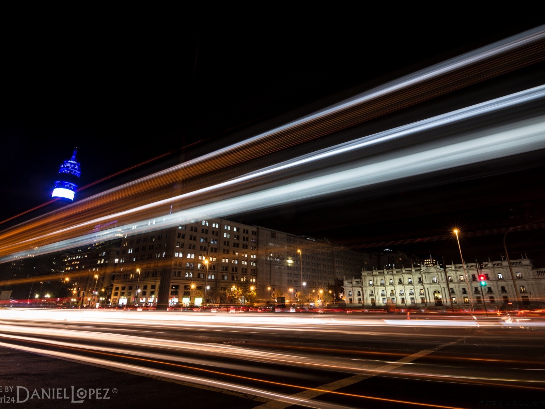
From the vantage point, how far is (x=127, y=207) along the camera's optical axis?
89.2ft

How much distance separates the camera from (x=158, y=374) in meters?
7.40

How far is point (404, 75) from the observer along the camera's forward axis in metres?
11.0

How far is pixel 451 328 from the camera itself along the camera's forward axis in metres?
20.1

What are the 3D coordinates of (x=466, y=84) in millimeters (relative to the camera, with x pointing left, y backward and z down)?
(-7604, -10072, -4710)

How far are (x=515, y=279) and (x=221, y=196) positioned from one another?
94.7m

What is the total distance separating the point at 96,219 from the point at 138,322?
529 inches

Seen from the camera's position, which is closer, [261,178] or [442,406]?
[442,406]

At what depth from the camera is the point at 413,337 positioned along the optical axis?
48.3 ft

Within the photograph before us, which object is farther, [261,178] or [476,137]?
[261,178]

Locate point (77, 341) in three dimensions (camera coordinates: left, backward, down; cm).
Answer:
(966, -1396, 679)

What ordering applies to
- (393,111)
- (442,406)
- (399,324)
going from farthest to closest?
(399,324), (393,111), (442,406)

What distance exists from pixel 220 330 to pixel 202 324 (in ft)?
15.3

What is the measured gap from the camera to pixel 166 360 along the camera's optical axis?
909cm

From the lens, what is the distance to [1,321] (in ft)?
87.7

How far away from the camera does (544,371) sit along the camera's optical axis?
22.6 ft

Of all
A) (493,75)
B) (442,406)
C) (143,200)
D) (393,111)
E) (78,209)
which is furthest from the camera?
(78,209)

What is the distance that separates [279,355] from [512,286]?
95.0 meters

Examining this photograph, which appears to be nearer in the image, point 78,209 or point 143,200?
point 143,200

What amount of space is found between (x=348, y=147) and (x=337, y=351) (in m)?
9.69

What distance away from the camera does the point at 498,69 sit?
9.39 metres

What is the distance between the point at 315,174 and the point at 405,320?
1544cm

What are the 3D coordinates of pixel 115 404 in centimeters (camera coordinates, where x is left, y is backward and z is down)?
(293, -524, 374)
